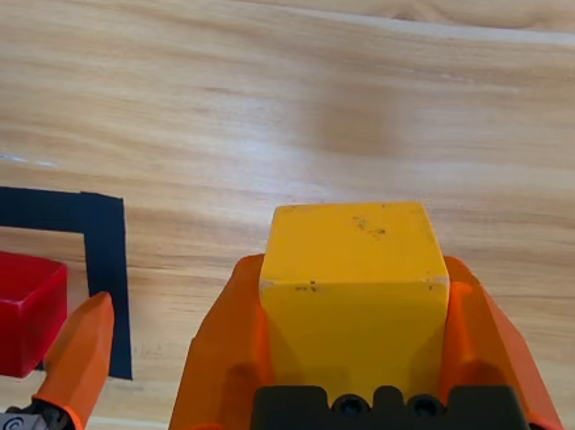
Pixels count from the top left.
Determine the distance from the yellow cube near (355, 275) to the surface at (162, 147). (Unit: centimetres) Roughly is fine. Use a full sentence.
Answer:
The direct distance between the yellow cube near (355, 275) and the surface at (162, 147) works out to 15 cm.
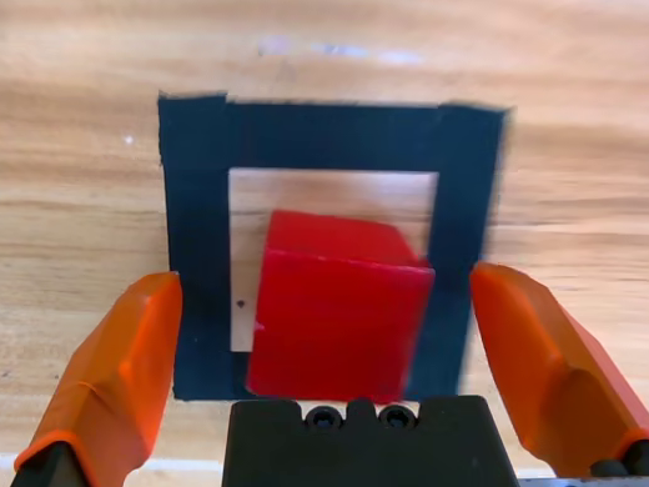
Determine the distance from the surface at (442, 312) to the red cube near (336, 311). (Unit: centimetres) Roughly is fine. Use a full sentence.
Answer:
The direct distance between the surface at (442, 312) and the red cube near (336, 311) works out to 7 cm.
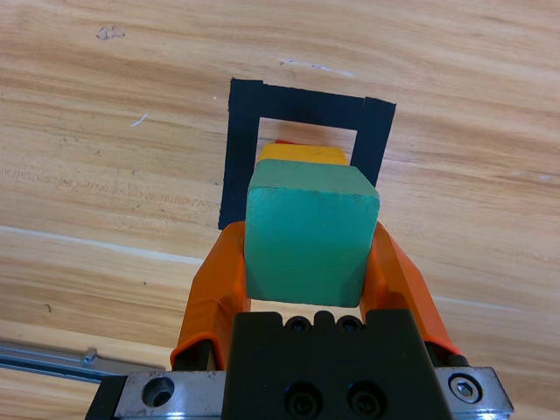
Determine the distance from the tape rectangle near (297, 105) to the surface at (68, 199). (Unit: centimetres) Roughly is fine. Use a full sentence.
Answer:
The direct distance between the tape rectangle near (297, 105) and the surface at (68, 199) works out to 18 cm.
